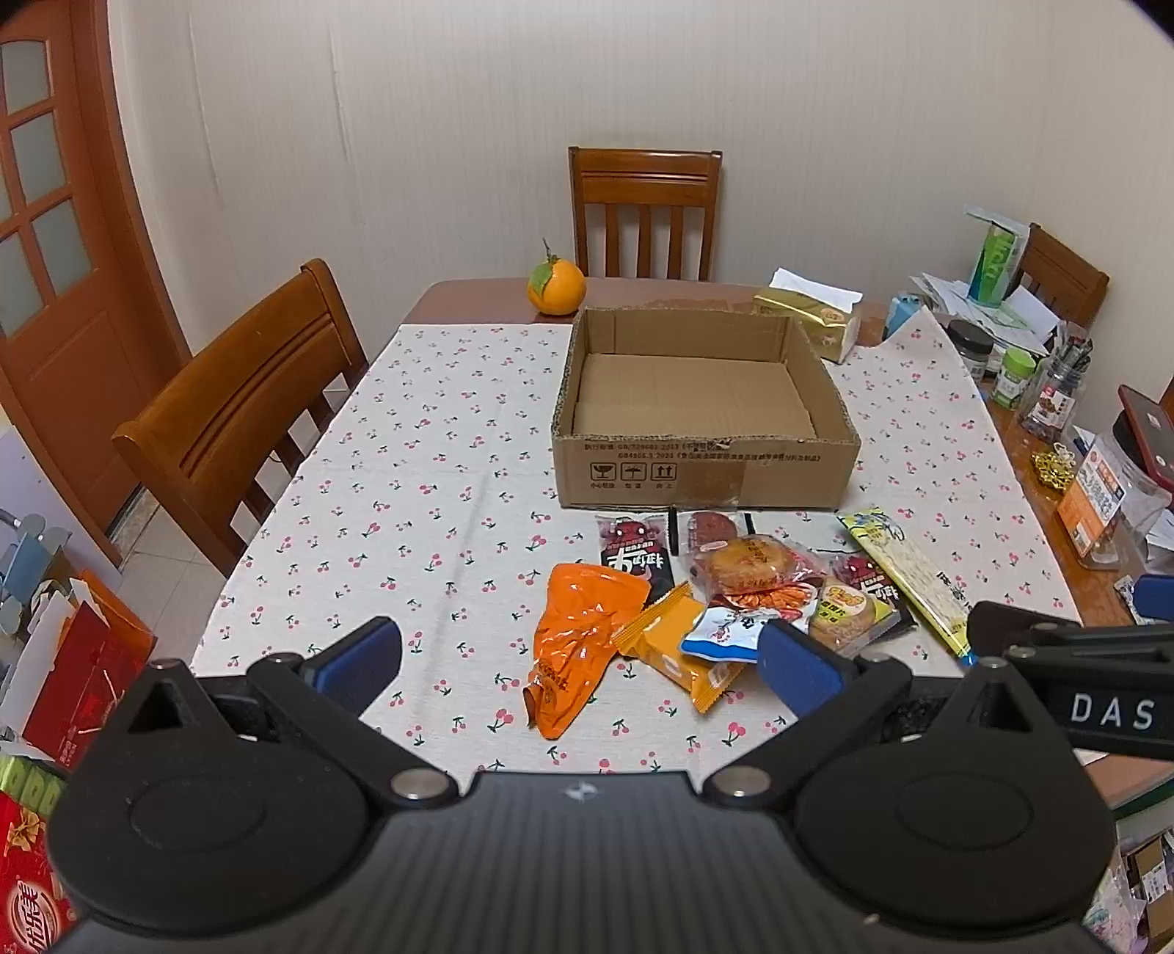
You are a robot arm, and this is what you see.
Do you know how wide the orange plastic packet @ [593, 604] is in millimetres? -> Looks like 55mm.
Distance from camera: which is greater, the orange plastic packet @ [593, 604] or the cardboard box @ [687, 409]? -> Farther: the cardboard box
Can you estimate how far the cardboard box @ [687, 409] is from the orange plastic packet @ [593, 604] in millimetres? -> Around 256mm, point to point.
